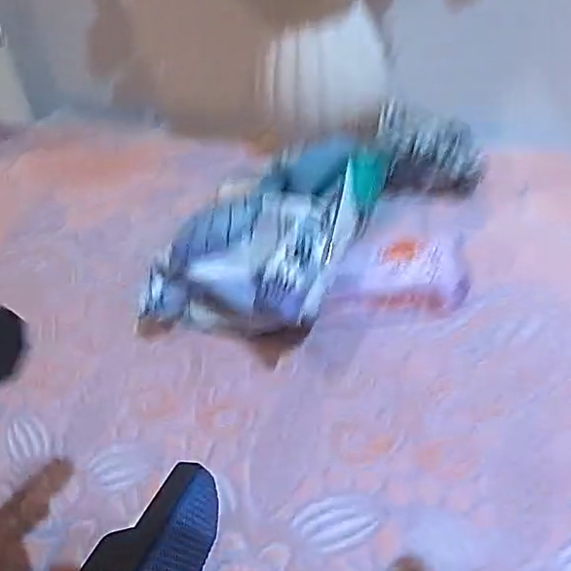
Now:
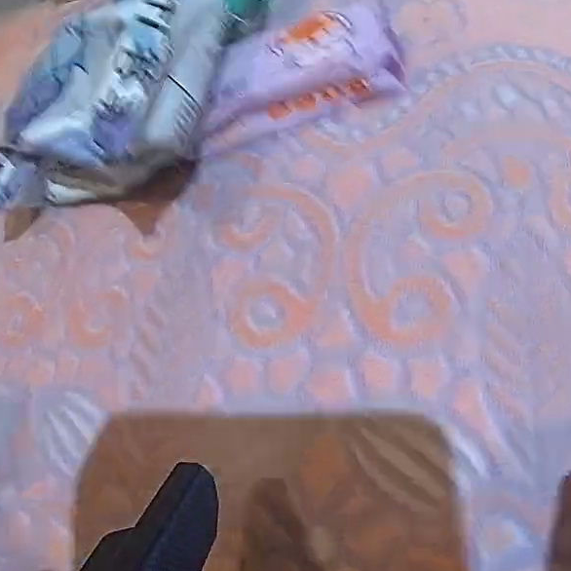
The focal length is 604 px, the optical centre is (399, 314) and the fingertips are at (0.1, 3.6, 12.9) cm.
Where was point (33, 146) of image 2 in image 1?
[197, 278]
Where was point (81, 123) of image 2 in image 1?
[242, 275]
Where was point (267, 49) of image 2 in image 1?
[371, 255]
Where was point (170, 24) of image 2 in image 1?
[328, 231]
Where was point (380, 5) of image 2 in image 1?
[455, 240]
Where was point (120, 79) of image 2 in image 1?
[285, 258]
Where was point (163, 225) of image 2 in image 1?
[281, 364]
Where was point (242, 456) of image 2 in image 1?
[329, 528]
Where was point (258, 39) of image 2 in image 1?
[363, 244]
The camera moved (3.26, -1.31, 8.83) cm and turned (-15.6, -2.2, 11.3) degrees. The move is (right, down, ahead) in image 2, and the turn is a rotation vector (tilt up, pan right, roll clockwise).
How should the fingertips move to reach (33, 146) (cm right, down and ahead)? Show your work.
In image 1: (197, 278)
Lens distortion: too large to triangulate
Depth: about 17.4 cm
Right of the camera: about -12.6 cm
Down from the camera: about -5.8 cm
Offset = (right, down, depth) - fingertips = (-12.6, -5.8, 17.4) - (0.1, 3.6, 12.9) = (-12.7, -9.4, 4.5) cm
Is that point where the fingertips would close? no
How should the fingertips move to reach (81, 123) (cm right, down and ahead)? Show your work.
In image 1: (242, 275)
Lens distortion: too large to triangulate
Depth: about 16.8 cm
Right of the camera: about -10.3 cm
Down from the camera: about -6.2 cm
Offset = (right, down, depth) - fingertips = (-10.3, -6.2, 16.8) - (0.1, 3.6, 12.9) = (-10.4, -9.8, 3.9) cm
Is that point where the fingertips would close? no
